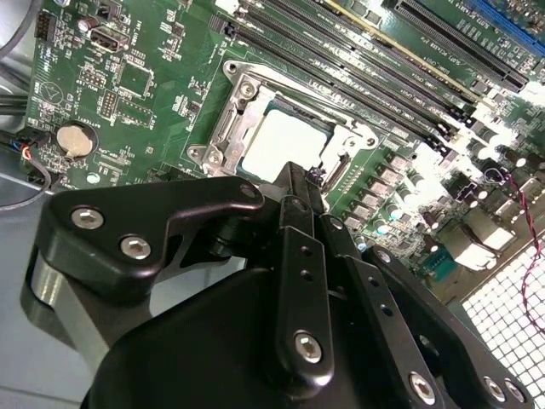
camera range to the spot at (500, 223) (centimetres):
22.0
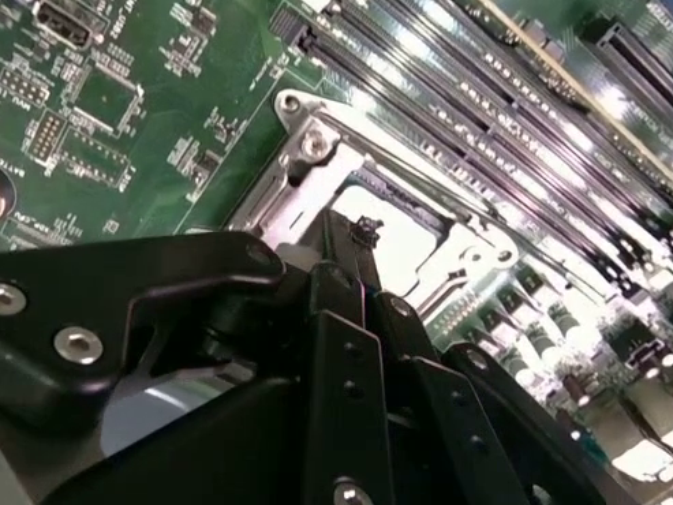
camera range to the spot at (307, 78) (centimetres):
15.9
